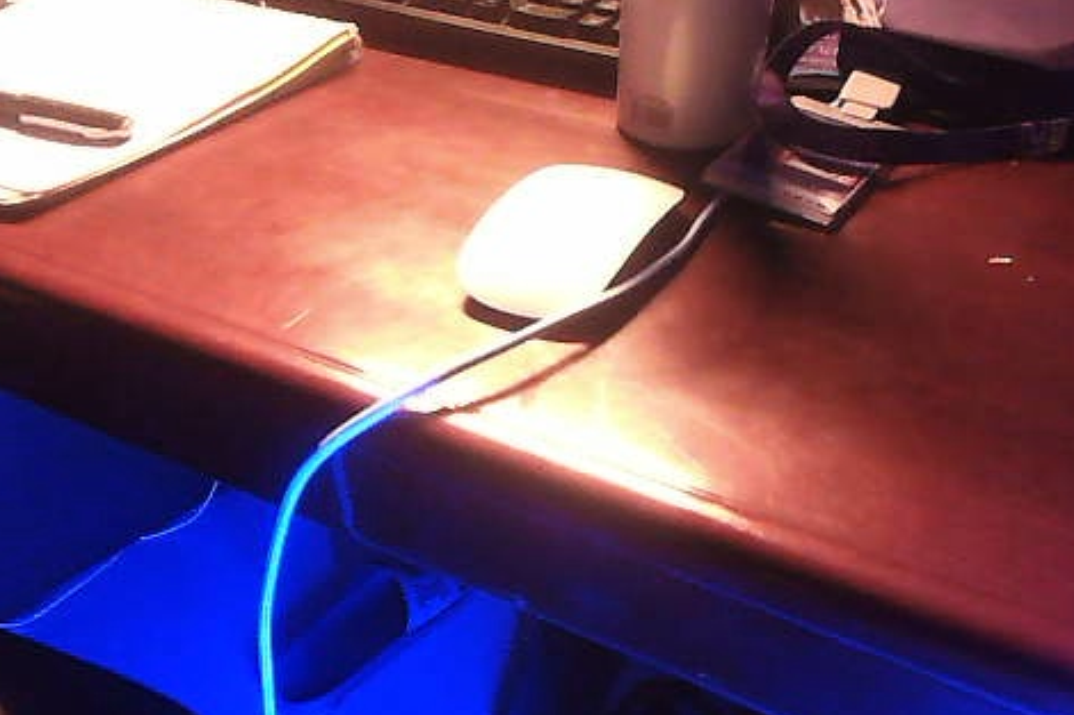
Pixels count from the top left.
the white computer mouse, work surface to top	16mm
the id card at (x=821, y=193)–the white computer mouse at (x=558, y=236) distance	123mm
